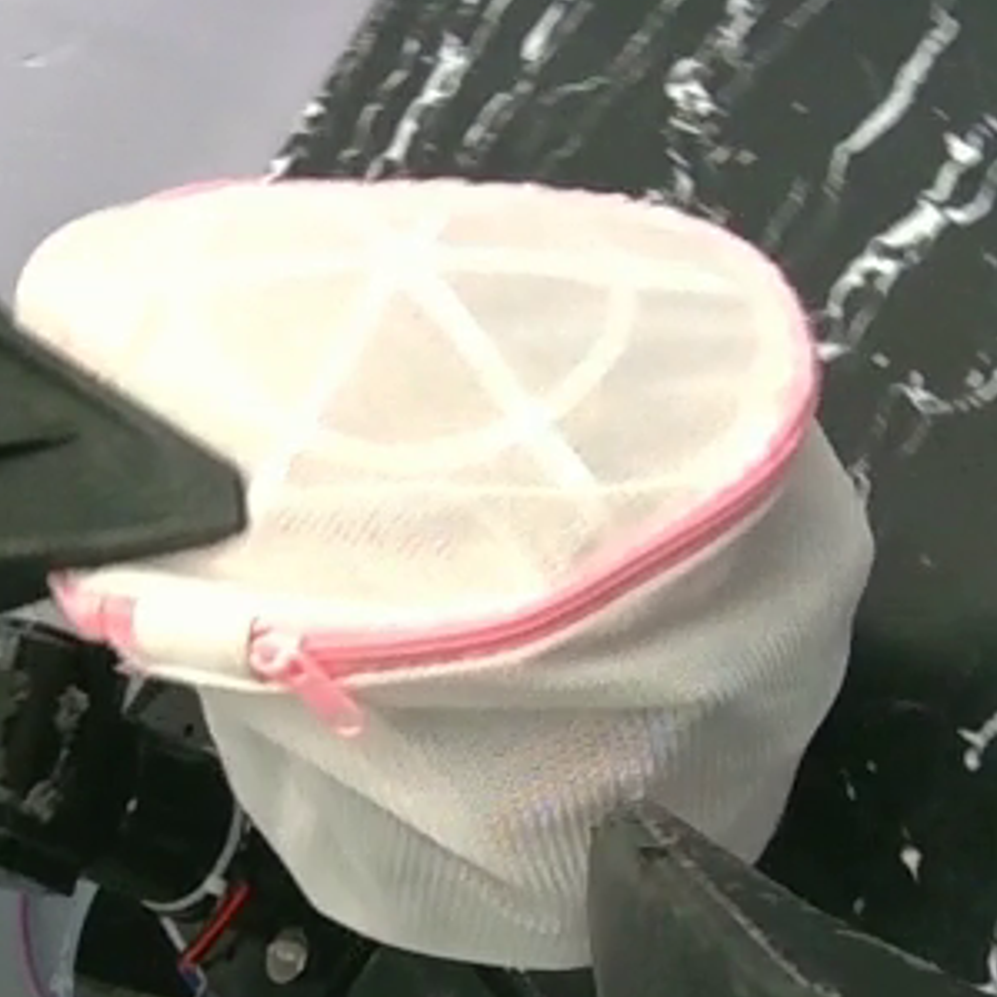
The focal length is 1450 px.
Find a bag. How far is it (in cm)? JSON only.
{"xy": [508, 638], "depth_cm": 24.3}
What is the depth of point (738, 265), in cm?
28.5
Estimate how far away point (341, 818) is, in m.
0.29
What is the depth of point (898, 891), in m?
0.36
